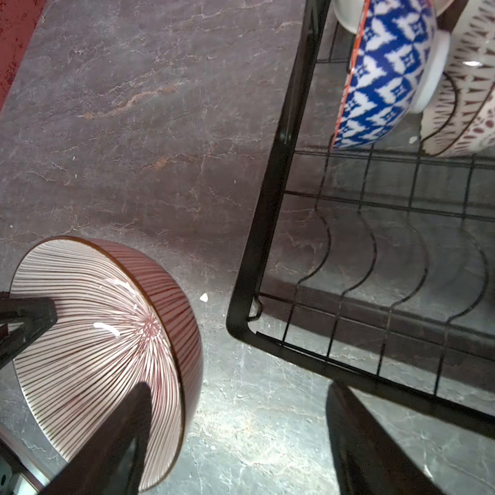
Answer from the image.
Operator: If I wanted my jaws lined up with the striped bowl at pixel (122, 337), how far would I slide sideways?
A: right by 7 cm
B: left by 7 cm
Robot: B
Operator: If I wanted my jaws lined up with the dish rack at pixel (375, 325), how far would I slide sideways?
A: left by 12 cm
B: right by 12 cm
Robot: B
Operator: What is the depth gap between the gripper fingertips and the dish rack, along the approach direction only?
A: 6 cm
B: 2 cm
C: 4 cm
D: 11 cm
Robot: D
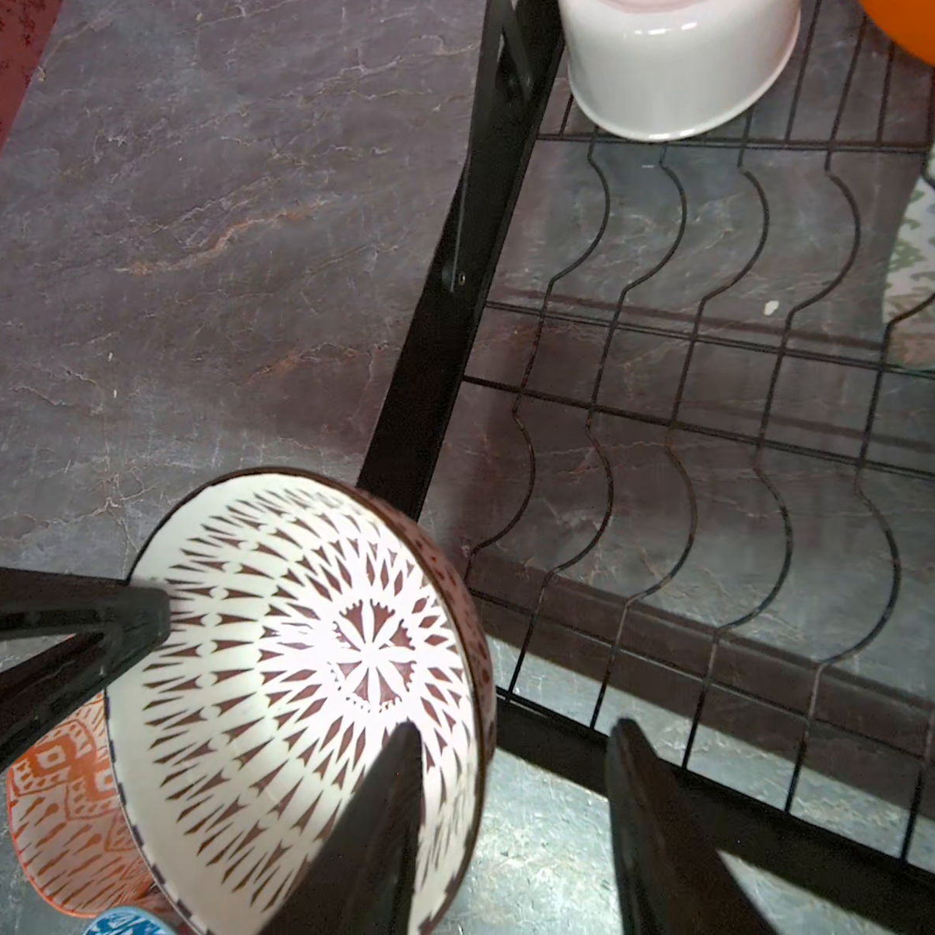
Operator: If I wanted my jaws lined up with the rack at pixel (902, 589), how far would I slide sideways?
A: left by 16 cm
B: right by 16 cm
Robot: B
Operator: If I wanted my jaws lined up with the white bowl at pixel (668, 63), how far would I slide sideways?
A: right by 7 cm
B: left by 7 cm
Robot: A
Operator: What is the depth gap between the gripper fingertips and the red-and-white patterned bowl at pixel (326, 640), along the approach direction only?
A: 3 cm
B: 13 cm
C: 6 cm
Robot: C
